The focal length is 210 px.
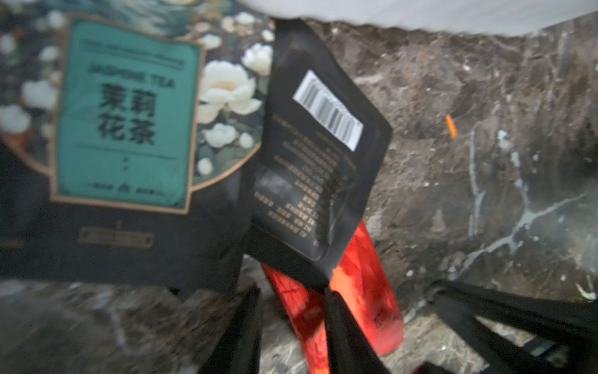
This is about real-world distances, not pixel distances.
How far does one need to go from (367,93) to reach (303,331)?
11.0 centimetres

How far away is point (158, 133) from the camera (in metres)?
0.063

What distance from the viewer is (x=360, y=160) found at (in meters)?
0.102

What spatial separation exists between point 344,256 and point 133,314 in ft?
0.287

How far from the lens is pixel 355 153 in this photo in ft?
0.326

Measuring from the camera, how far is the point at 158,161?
64 mm

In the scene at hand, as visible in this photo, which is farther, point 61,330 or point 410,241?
point 410,241

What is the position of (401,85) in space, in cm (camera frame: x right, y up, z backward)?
(5.9, 4.9, -11.4)

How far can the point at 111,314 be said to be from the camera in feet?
0.256

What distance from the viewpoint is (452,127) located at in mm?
131

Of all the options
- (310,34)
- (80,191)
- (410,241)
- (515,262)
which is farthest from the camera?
(515,262)

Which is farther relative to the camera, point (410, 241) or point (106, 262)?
point (410, 241)

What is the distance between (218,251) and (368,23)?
11.6 centimetres

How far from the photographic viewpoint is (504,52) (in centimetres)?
14.1

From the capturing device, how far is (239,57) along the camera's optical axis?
7.0 centimetres

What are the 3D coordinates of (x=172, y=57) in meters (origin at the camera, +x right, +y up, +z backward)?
(-0.037, 0.035, -0.063)

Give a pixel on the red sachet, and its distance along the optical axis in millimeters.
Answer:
(362, 292), 97 millimeters

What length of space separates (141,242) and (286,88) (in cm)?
7.0
